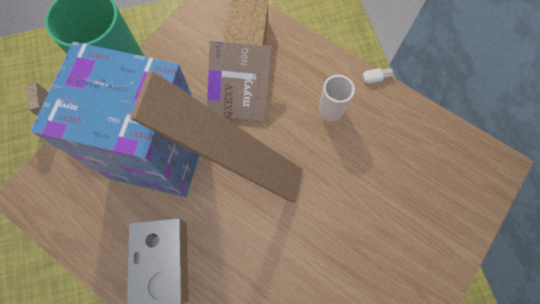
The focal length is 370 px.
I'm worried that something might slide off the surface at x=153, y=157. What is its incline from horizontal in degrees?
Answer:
90
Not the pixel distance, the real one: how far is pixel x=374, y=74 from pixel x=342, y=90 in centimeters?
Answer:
6.5
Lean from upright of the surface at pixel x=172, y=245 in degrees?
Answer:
90
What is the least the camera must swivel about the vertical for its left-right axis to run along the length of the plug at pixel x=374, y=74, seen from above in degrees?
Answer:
12
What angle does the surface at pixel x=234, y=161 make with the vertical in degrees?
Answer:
38
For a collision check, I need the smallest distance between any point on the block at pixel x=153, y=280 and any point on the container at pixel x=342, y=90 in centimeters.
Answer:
22.1
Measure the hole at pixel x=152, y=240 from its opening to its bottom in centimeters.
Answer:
2.5
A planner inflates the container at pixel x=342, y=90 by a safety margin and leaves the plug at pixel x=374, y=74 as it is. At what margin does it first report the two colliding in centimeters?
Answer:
4.6
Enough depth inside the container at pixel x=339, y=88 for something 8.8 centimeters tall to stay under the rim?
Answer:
Nope.
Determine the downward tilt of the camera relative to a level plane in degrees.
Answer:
71
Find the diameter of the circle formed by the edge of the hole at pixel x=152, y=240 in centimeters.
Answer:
1.6
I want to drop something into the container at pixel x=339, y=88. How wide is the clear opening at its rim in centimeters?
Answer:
3.3
